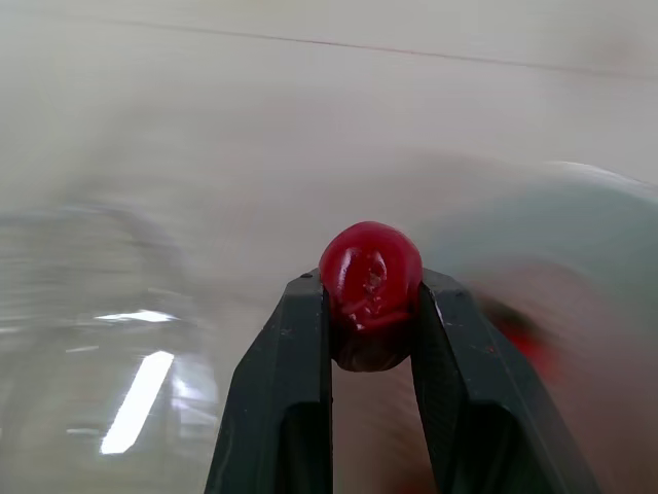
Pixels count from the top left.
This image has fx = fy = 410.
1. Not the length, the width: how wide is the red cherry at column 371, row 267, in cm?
1.7
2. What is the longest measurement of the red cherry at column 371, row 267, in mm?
30
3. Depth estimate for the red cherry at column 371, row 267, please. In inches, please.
3.1
